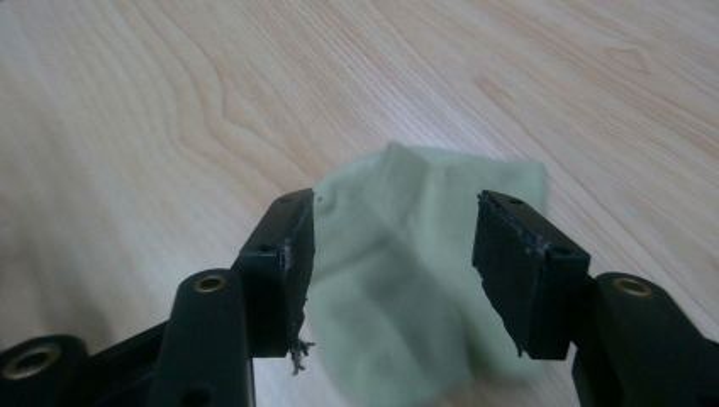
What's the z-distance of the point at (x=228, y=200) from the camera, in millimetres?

Maybe 169 millimetres.

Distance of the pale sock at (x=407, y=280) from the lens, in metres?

Somewhere near 0.14 metres.

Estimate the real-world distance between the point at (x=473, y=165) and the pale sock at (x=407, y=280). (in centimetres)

About 6 centimetres, straight-line.

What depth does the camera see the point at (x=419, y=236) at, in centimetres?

Somewhere near 14 centimetres.

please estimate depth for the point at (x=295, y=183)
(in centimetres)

17 centimetres, roughly.

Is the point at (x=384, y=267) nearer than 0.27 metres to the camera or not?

Yes.

